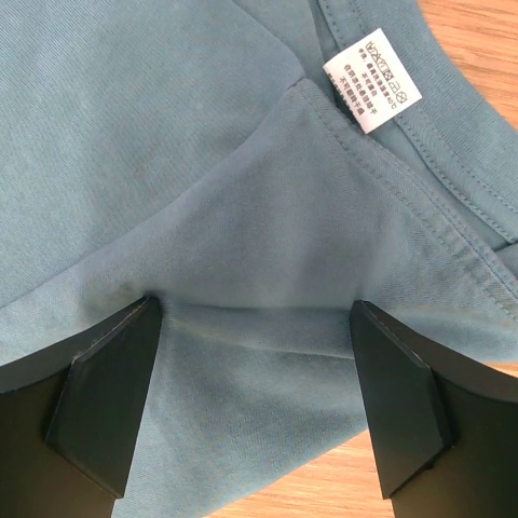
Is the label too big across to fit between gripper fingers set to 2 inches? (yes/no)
No
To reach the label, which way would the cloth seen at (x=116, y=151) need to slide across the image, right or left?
Right
